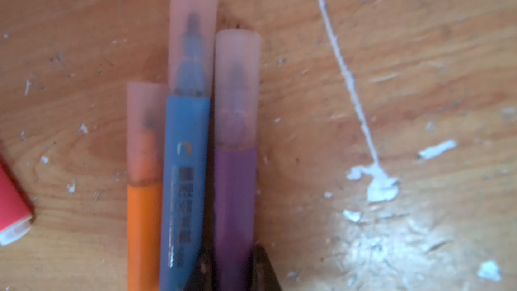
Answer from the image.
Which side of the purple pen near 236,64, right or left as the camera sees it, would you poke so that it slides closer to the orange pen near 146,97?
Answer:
right
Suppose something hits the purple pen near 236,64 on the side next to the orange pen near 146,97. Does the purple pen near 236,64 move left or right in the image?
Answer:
right
